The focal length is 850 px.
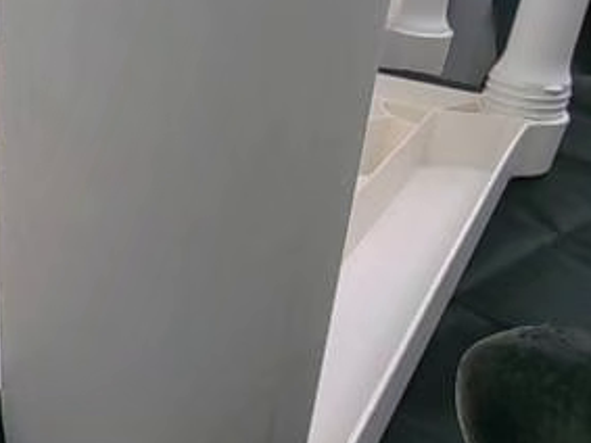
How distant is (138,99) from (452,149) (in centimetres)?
44.2

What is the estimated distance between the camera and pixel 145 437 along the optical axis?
0.081 meters

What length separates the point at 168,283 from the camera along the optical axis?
7.6 centimetres

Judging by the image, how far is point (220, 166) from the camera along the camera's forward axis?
0.245 ft

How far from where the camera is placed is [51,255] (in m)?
0.078

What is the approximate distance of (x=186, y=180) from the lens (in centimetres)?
7.4

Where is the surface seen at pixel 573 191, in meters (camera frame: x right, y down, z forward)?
(0.163, -0.018, 0.541)

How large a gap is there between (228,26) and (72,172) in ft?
0.060

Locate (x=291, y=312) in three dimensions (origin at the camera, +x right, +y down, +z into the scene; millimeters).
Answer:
(0, 9, 84)

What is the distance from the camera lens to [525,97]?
0.506m

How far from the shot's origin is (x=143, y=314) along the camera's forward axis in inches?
3.04

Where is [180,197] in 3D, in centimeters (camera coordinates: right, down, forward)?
(-1.0, -0.2, 7.4)

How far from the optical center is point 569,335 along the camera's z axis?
0.095 meters

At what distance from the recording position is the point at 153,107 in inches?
2.84

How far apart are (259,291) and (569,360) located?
3.2cm

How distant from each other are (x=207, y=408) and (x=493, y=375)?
3.3 cm
